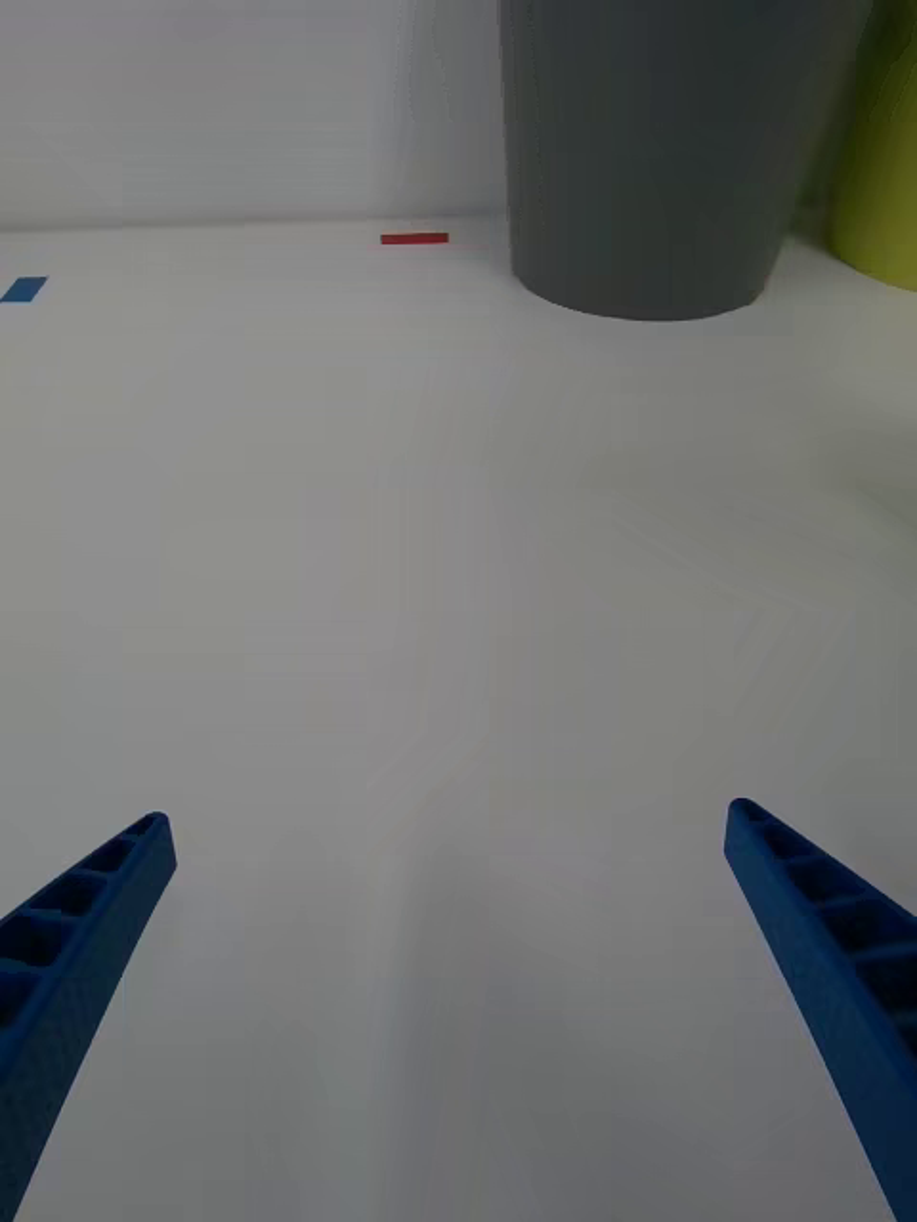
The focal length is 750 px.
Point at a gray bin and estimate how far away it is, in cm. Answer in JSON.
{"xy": [669, 153], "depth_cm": 34.9}
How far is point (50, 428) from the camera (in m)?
0.34
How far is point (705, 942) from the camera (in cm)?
17.6
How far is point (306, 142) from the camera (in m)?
0.49
